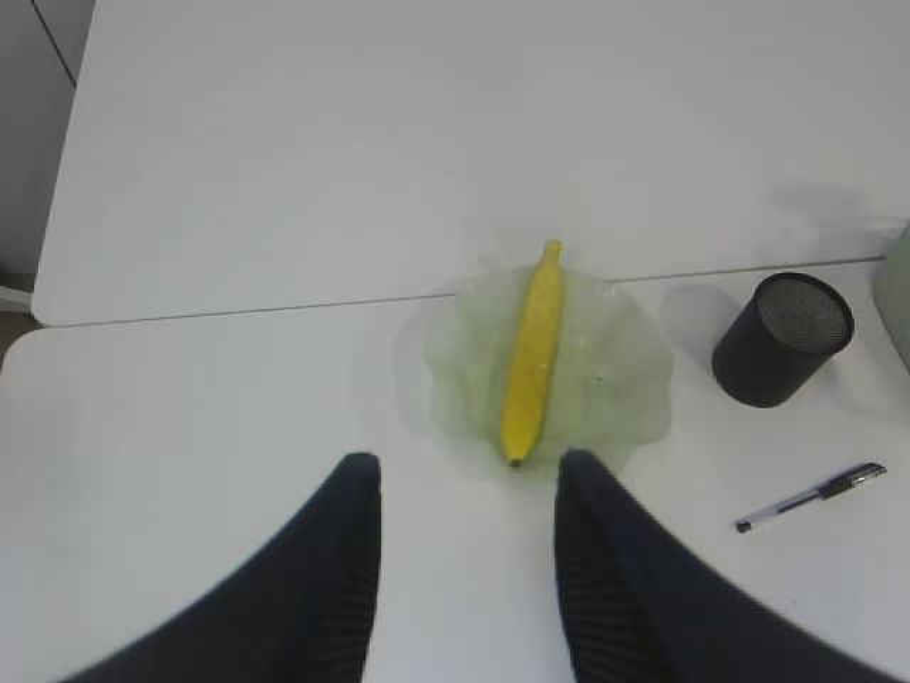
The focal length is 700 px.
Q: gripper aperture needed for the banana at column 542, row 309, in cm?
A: approx. 3.7 cm
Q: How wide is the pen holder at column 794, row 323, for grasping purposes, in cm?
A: approx. 7.8 cm
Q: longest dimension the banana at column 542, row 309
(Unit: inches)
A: approx. 7.7 in
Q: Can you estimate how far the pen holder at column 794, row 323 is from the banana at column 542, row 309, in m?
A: approx. 0.210 m
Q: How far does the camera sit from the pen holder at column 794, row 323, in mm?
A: approx. 593 mm
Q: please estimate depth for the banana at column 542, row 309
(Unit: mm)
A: approx. 632 mm
